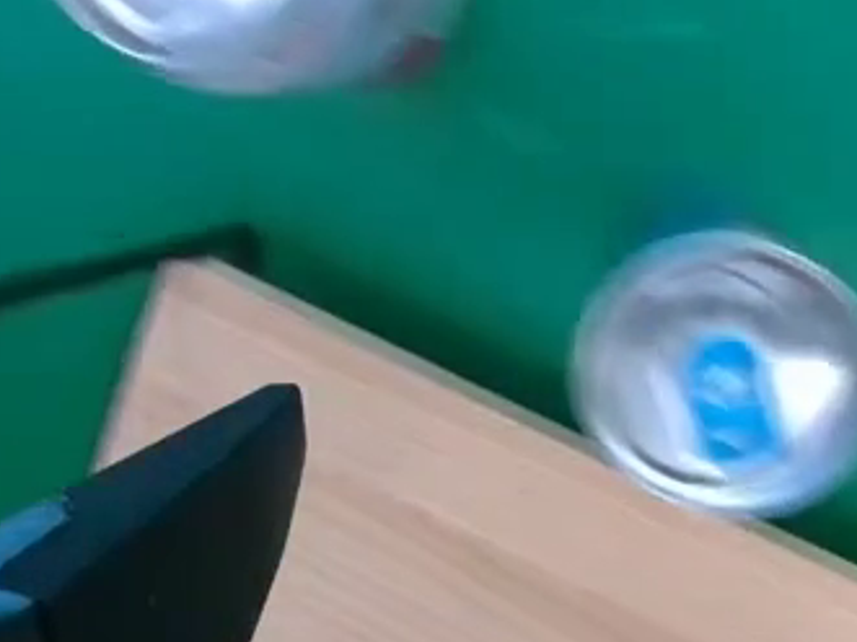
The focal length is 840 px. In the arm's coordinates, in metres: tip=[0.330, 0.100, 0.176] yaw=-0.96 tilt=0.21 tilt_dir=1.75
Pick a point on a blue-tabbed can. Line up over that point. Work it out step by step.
Blue-tabbed can: pixel (728, 376)
Spot straight below the gripper: (642, 331)
Offset right in the picture ≈ 0.015 m
Offset up in the picture ≈ -0.008 m
Picture right, in the arm's axes = (cos(yaw), sin(yaw)) = (cos(-0.96), sin(-0.96)) = (0.574, -0.819)
Picture up, in the arm's axes = (-sin(yaw), cos(yaw)) = (0.819, 0.574)
Move = offset right × picture right + offset up × picture up = 0.015 × (0.574, -0.819) + (-0.008) × (0.819, 0.574) = (0.002, -0.017) m
Target = tip + move = (0.330, 0.100) + (0.002, -0.017) = (0.332, 0.083) m
Distance to move = √(0.002² + (-0.017)²) = 0.017 m
Lined up before the move (within 0.02 m)? 0.017 < 0.02, so yes
